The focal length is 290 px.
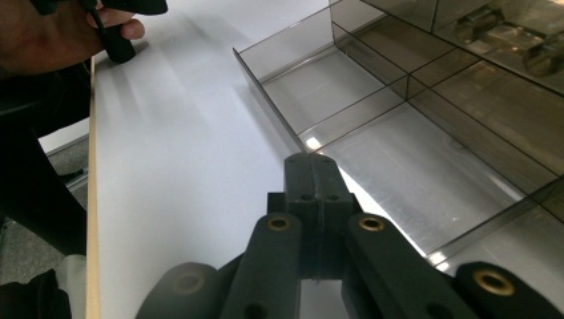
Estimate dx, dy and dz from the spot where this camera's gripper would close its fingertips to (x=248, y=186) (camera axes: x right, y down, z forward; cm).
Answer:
(-2.6, 0.7, 3.4)

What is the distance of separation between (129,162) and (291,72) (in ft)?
0.39

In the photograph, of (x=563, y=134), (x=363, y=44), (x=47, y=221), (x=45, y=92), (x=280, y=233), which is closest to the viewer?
(x=280, y=233)

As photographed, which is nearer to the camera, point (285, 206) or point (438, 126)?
point (285, 206)

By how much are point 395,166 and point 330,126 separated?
0.136 feet

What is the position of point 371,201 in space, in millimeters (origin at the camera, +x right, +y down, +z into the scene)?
(39, 18, 126)

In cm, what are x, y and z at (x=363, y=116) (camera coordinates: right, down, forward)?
(4.4, -2.3, 15.6)

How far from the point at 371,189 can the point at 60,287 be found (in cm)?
32.0

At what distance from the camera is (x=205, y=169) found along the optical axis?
0.16m

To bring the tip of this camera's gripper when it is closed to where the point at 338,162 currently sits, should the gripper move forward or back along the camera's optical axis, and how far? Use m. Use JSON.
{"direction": "forward", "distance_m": 0.030}

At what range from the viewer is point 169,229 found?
0.14 meters

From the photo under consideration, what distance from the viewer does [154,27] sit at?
304 millimetres

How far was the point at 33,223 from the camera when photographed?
0.37 metres

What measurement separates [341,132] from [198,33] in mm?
188

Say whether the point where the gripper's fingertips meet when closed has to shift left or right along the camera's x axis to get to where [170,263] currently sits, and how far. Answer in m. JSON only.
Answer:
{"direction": "left", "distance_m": 0.059}

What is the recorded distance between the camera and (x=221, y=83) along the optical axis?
209mm

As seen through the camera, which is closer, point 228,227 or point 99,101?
point 228,227

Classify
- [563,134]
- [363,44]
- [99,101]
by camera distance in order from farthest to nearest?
[99,101] → [363,44] → [563,134]

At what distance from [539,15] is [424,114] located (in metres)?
0.07

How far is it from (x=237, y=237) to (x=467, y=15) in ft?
0.41

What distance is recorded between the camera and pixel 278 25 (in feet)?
0.79

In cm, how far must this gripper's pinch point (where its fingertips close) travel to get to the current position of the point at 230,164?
5.9

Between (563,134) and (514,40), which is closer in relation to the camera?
(514,40)

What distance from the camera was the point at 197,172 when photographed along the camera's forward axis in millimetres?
161

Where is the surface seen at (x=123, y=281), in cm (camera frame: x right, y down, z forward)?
(-7.2, 5.6, 13.1)

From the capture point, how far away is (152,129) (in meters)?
0.20

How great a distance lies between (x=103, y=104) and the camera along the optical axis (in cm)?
23.2
